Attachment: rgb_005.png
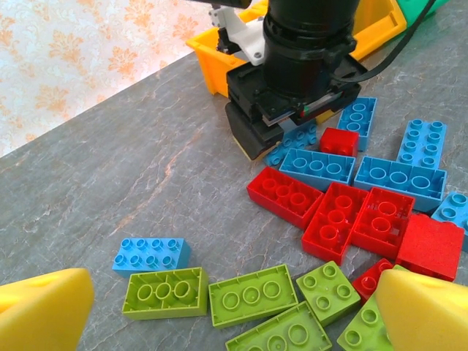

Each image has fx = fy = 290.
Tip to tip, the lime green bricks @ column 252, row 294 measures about 6.4cm.
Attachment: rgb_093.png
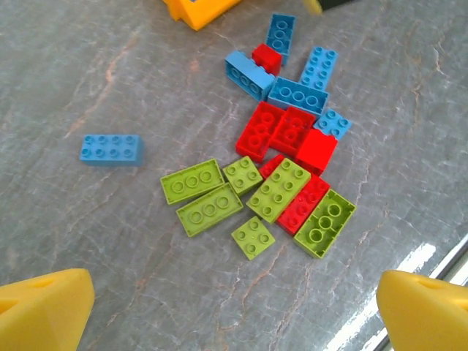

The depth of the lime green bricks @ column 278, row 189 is 28.4cm.
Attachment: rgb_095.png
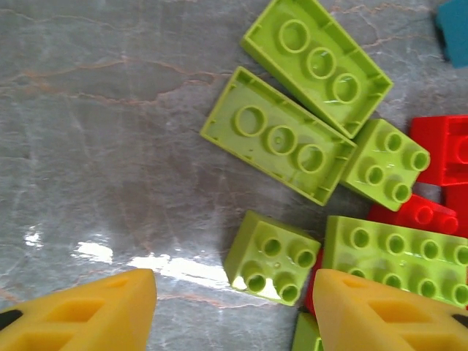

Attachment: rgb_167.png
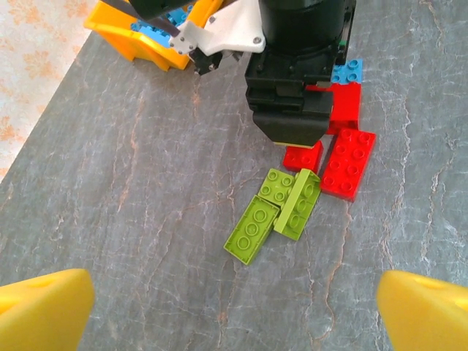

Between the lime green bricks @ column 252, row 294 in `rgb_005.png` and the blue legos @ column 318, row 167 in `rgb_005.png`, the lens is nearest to the lime green bricks.
